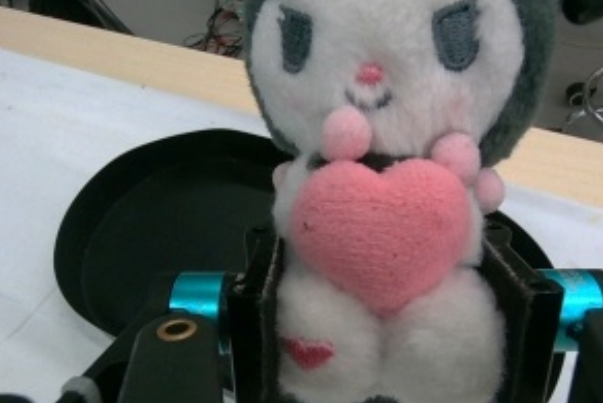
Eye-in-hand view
> In this image, is the pink heart seen at 378,224 narrower than 2 inches?
A: No
B: Yes
B
> Tell me how far into the scene the pink heart seen at 378,224 sits, measured from the camera.
A: 3.0 inches
B: 5.9 inches
C: 4.2 inches
A
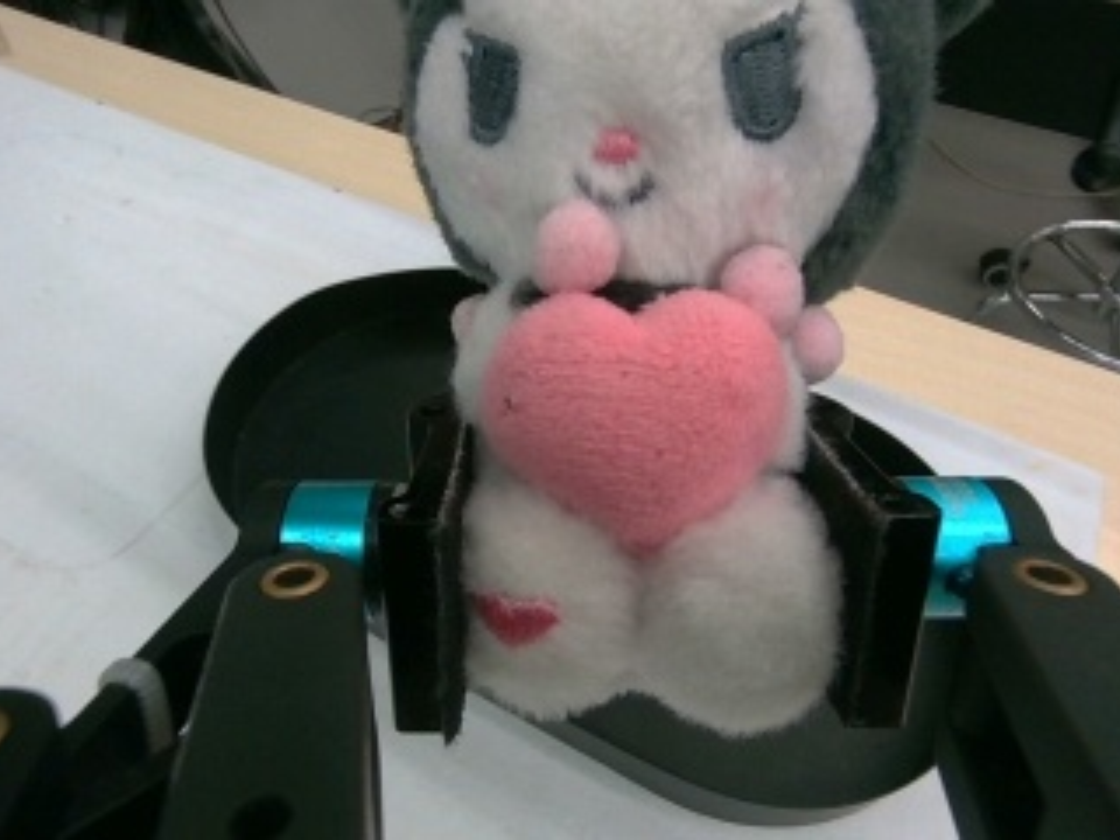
> Tell me how far into the scene the pink heart seen at 631,400 sits, measured from the camera.
A: 9.8 inches
B: 2.9 inches
C: 17.9 inches
D: 5.4 inches
B
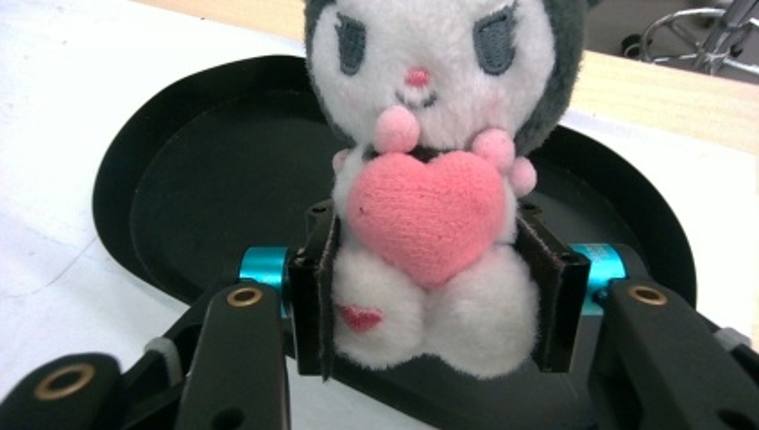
> Tell me how far into the scene the pink heart seen at 425,208 sits, measured from the camera.
A: 3.0 inches
B: 1.9 inches
A
